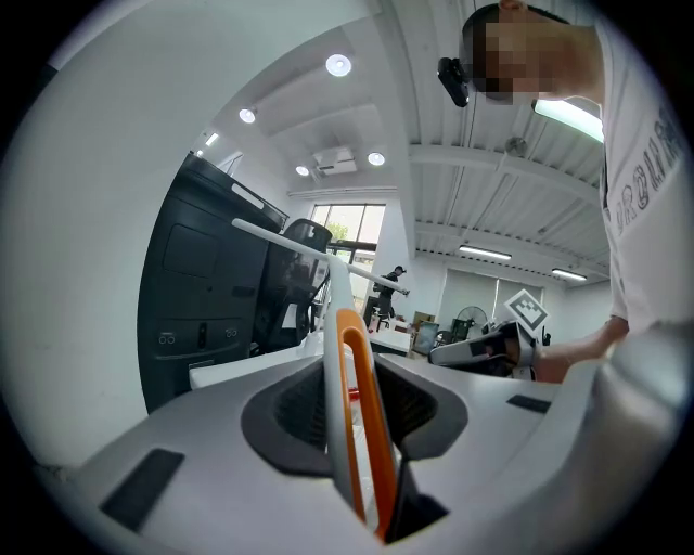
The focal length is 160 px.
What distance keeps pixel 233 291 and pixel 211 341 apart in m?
0.188

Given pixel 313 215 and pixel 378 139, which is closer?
pixel 378 139

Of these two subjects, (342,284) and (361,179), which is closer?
(342,284)

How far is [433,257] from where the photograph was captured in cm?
466.0

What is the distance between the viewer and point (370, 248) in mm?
5438

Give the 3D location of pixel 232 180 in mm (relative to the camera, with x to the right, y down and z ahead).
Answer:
(-312, -259, 356)

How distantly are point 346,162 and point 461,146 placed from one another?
413.1cm

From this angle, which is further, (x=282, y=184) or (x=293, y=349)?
(x=282, y=184)

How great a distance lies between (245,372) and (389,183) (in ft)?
18.338

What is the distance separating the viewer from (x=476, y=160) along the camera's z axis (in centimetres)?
122.6

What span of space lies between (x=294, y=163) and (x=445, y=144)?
18.588 feet

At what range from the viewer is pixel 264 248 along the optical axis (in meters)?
0.623

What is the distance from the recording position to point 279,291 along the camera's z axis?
3.074ft

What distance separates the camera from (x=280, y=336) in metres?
0.912

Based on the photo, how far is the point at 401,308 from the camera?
4717mm

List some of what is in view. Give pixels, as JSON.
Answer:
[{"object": "handle", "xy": [354, 401]}]

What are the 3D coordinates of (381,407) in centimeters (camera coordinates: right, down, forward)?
(2.1, 8.3, 8.6)

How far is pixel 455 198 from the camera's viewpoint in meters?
2.143
